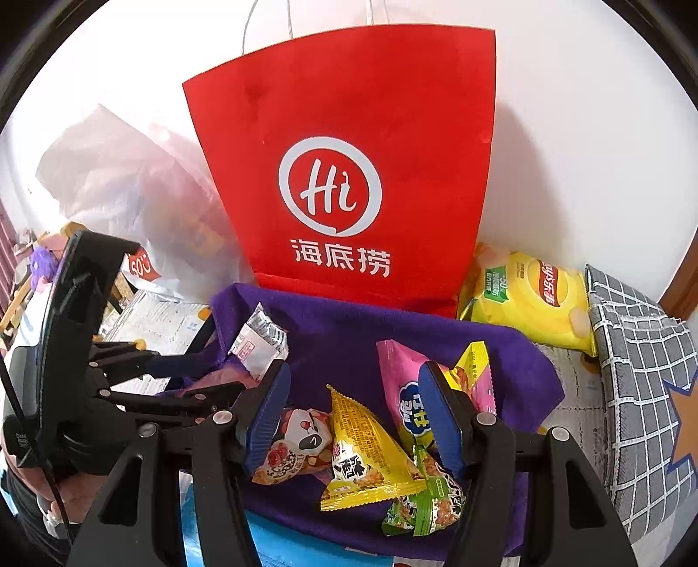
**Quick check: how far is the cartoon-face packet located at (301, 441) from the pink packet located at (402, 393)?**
roughly 7.8 cm

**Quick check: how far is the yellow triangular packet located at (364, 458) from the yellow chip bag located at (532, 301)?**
roughly 22.4 cm

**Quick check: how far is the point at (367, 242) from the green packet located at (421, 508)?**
roughly 19.5 cm

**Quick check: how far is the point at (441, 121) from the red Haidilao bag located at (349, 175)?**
roughly 7.4 cm

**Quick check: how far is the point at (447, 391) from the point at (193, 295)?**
roughly 32.7 cm

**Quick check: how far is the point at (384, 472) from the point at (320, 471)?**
roughly 5.0 cm

